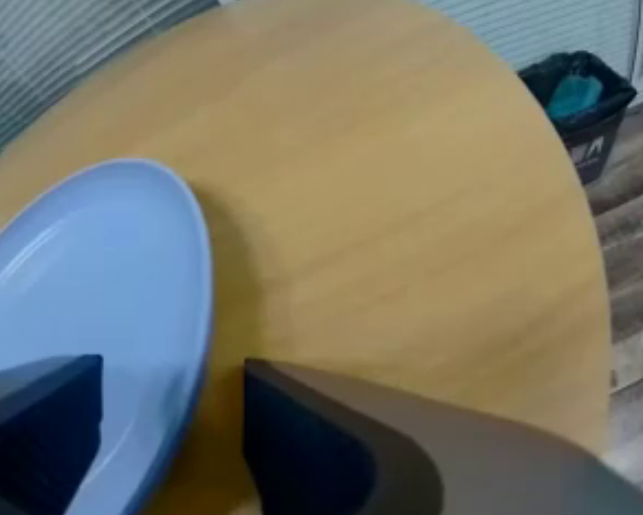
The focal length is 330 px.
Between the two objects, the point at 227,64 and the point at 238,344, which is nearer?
the point at 238,344

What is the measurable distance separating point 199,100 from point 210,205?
142 mm

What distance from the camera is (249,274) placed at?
138 mm

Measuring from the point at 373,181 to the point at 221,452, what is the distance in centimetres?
11.9

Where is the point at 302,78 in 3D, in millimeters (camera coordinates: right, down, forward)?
(-6, -122, 216)

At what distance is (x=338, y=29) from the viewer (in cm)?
24.1

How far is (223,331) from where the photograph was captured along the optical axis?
0.125 meters

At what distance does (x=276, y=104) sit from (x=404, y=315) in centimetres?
15.8

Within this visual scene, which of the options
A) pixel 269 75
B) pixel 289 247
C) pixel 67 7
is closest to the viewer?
pixel 289 247

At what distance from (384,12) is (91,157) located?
29.9 cm

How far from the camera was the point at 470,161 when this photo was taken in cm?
14.1

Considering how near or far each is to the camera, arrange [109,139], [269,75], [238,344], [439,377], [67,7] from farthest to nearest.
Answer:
[67,7] → [109,139] → [269,75] → [238,344] → [439,377]

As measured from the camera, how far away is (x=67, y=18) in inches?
17.79

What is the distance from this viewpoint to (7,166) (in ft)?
1.307

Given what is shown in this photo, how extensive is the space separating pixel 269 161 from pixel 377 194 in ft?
0.211

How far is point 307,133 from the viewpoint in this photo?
18.1 centimetres

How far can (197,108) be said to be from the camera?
0.242 meters

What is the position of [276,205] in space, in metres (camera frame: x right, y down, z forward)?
(-0.020, -0.024, 0.156)

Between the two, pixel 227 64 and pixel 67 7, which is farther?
pixel 67 7

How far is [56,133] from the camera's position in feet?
1.243

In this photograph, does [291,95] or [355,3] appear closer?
[291,95]

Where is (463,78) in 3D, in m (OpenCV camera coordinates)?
(0.078, -0.085, 0.164)

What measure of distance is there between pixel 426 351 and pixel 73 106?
0.623 metres
